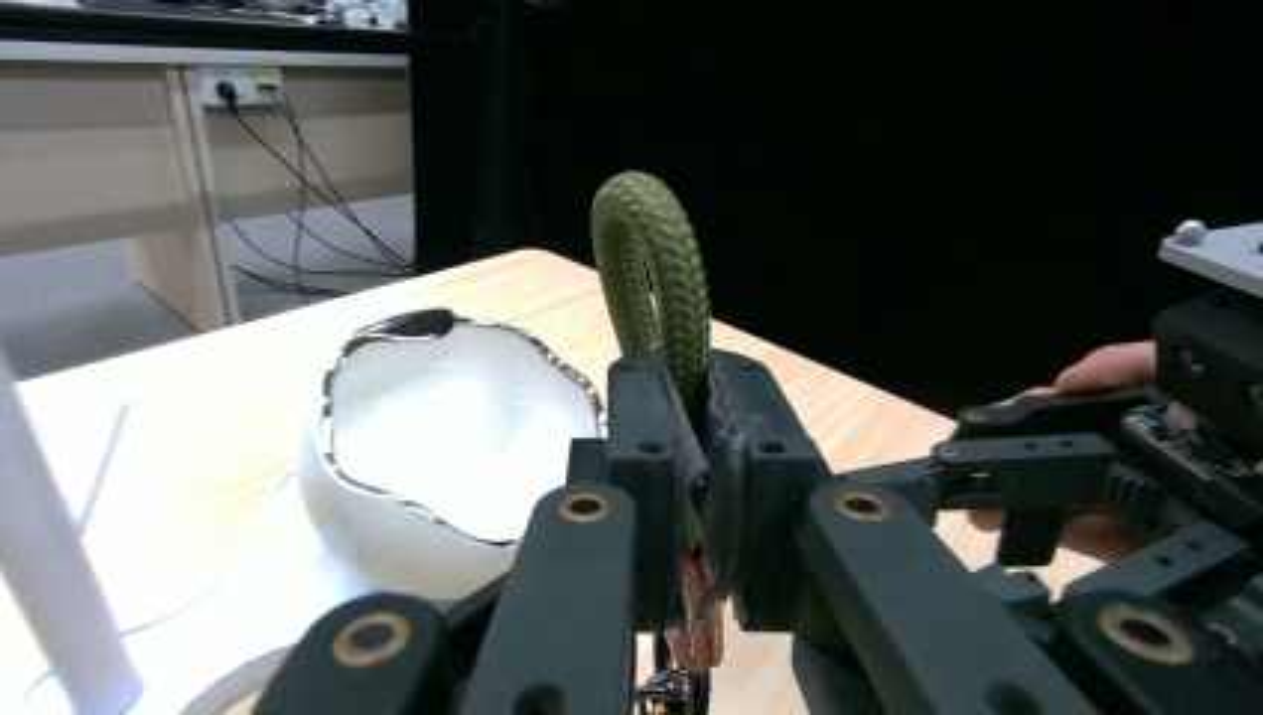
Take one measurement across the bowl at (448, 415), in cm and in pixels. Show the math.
Physical size ≈ 13.2 cm
Edges: (353, 565), (514, 328)
Size in the image = √((514 − 353)² + (565 − 328)²) = 287 px
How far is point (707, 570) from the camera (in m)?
0.09
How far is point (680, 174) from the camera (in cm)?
115.9
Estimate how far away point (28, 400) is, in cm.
39.0
